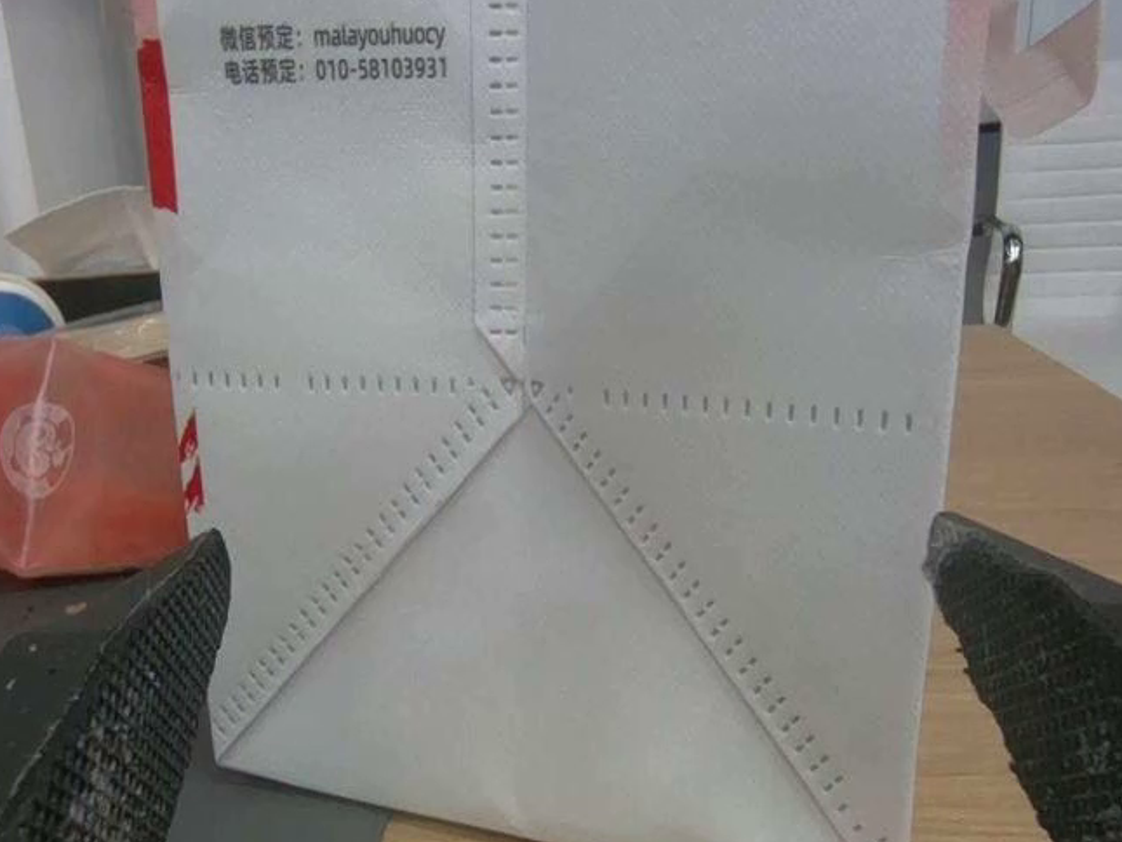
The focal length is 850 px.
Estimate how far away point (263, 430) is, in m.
0.224
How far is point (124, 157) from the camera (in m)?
0.866
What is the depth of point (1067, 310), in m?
2.166
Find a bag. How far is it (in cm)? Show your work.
Pixel: (574, 378)
Endpoints: (178, 410), (952, 410)
Apparent size = 952 - 178 = 774 px
Real size ≈ 18.9 cm
Depth = focal length * real size / apparent size = 850 * 18.9 / 774 = 20.8 cm
